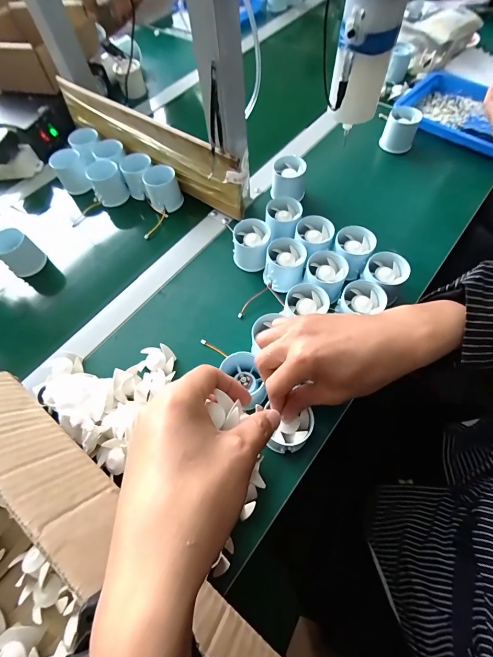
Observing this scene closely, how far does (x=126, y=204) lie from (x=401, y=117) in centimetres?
50.4

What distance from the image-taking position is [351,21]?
0.289 m

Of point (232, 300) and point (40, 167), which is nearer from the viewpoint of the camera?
point (232, 300)

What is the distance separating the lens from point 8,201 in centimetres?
61.8

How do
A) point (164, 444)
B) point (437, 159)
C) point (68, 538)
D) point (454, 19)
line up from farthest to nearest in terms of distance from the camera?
1. point (454, 19)
2. point (437, 159)
3. point (68, 538)
4. point (164, 444)

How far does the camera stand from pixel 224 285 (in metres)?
0.468

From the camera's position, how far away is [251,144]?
163.5 cm

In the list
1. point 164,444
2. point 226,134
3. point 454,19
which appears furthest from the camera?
point 454,19

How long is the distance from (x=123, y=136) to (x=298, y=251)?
0.390 metres

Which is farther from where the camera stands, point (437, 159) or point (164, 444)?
point (437, 159)

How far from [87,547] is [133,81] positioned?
34.66 inches

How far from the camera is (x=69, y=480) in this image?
26.9 cm

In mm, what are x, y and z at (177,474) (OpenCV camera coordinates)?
(-35, 73, 160)

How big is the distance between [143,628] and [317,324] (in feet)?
0.727

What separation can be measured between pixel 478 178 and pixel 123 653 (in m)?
0.727

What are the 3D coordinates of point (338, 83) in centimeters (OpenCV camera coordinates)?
(9.5, -25.2, 32.9)

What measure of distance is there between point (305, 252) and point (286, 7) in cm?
98.7

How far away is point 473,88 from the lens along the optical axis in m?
0.646

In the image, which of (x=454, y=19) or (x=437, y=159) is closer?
(x=437, y=159)

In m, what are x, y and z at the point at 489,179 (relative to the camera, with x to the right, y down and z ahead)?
(0.413, -0.253, 0.544)

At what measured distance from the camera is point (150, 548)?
139mm

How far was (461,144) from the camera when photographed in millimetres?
585

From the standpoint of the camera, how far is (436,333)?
26.0cm
